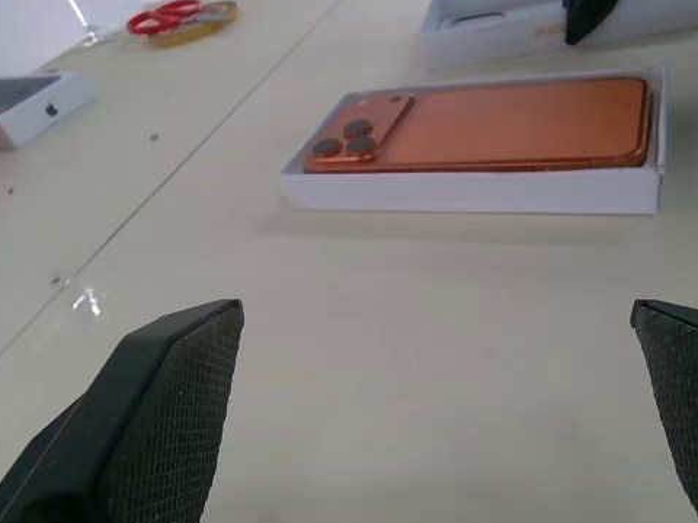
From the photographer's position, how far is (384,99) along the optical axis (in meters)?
0.309

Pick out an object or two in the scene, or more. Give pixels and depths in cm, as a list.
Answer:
- white box (480, 192): 23.8 cm

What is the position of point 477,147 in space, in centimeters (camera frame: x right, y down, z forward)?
(5.6, -5.0, 24.7)

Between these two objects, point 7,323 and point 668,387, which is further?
point 7,323

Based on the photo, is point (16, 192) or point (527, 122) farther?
point (16, 192)

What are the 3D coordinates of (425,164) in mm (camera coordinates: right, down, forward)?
(34, -42, 250)

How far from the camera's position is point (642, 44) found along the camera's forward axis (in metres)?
0.322

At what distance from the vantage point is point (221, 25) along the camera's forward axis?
2.075 feet

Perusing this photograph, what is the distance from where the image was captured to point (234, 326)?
0.335 ft

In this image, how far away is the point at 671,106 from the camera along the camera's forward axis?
10.42 inches

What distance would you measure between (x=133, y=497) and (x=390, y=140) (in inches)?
9.18

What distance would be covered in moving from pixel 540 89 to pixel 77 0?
0.636 metres

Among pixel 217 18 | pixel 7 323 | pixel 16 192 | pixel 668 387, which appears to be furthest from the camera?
pixel 217 18

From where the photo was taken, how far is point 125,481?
6.2 centimetres

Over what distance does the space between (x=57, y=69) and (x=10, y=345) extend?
1.775ft

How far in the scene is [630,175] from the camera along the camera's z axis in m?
0.205

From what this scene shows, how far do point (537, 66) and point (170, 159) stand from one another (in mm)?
242

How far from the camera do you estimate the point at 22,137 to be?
0.501 meters
